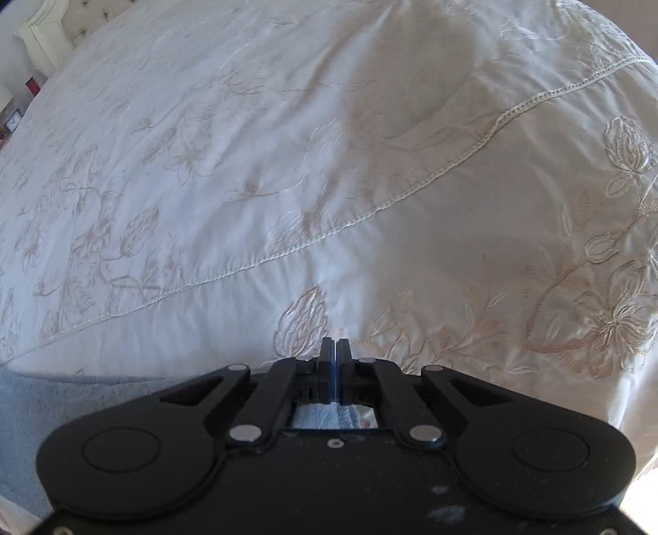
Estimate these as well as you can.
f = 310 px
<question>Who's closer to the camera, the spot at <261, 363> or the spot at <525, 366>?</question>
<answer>the spot at <525, 366></answer>
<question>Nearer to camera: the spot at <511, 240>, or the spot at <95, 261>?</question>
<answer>the spot at <511, 240></answer>
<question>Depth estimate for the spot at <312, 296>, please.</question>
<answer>23.6 centimeters</answer>
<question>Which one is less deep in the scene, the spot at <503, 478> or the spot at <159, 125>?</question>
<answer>the spot at <503, 478></answer>
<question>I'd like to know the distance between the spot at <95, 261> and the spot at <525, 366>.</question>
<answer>43.5 centimeters</answer>
